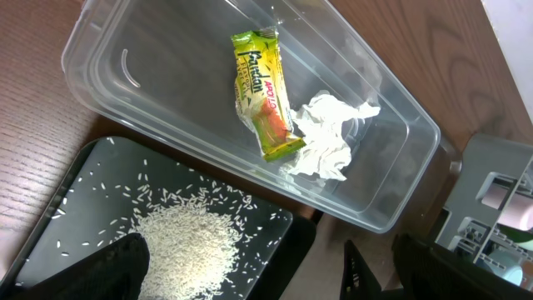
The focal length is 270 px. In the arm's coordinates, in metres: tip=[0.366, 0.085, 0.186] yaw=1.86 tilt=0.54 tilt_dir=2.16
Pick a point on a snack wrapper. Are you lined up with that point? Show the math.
Snack wrapper: pixel (263, 113)
Going straight down, the gripper lands at: (168, 134)
Error right in the picture ≈ 0.091 m
Error up in the picture ≈ 0.014 m
Picture right, in the arm's axes = (cos(yaw), sin(yaw)) = (cos(1.86), sin(1.86)) = (-0.285, 0.958)
Picture up, in the arm's axes = (-sin(yaw), cos(yaw)) = (-0.958, -0.285)
Move = error right * picture right + error up * picture up = 0.091 * (-0.285, 0.958) + 0.014 * (-0.958, -0.285) = (-0.039, 0.083) m
Goal = tip + move = (0.366, 0.085) + (-0.039, 0.083) = (0.327, 0.168) m
Length of the move = sqrt((-0.039)^2 + 0.083^2) = 0.092 m
Lined up (within 0.02 m)? 0.092 >= 0.02, so no
